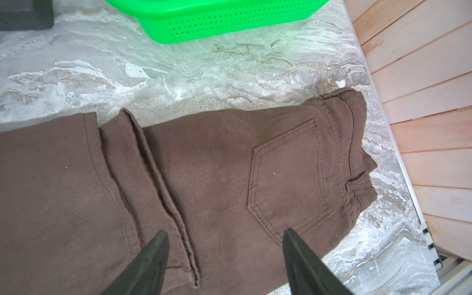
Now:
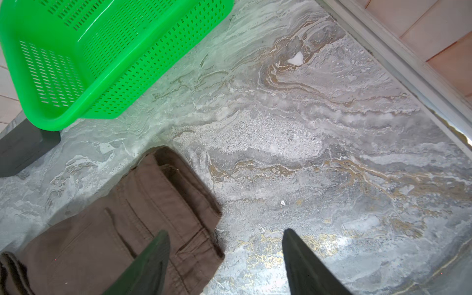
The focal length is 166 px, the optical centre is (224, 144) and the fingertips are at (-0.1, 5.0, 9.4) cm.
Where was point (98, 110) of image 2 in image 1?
[171, 25]
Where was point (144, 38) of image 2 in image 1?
out of view
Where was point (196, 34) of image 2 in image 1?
[280, 17]
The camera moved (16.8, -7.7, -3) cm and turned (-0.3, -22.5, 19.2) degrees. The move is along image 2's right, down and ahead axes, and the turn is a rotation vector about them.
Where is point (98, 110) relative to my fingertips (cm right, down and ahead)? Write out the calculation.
Same point in image 1: (171, 25)
Lens distortion: small
Without the rotation = (171, 25) rotated by (0.3, 22.5, -19.2) degrees = (204, 46)
Disparity in x = 204 − 98 = 106 px
Pixels from centre = 204 − 224 = -20 px
Depth = (focal length × move right − pixels from centre × move ahead) / disparity = (166 × 16.8 − (-20) × (-3)) / 106 = (2788.8 − 60) / 106 = 2728.8 / 106 = 25.7 cm
Right of the camera ≈ -19.5 cm
Down from the camera ≈ -5.0 cm
Offset = (right, down, depth) − fingertips = (-19.5, -5.0, 25.7) − (-0.1, 5.0, 9.4) = (-19.4, -10.0, 16.3) cm
Is that point where the fingertips would close? no
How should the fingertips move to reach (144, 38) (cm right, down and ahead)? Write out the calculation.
Same point in image 1: out of view, so can't triangulate
Depth by eye ≈ 18.8 cm
Right of the camera ≈ -9.1 cm
Down from the camera ≈ -11.3 cm
Offset = (right, down, depth) − fingertips = (-9.1, -11.3, 18.8) − (-0.1, 5.0, 9.4) = (-9.0, -16.3, 9.4) cm
Is that point where the fingertips would close? no
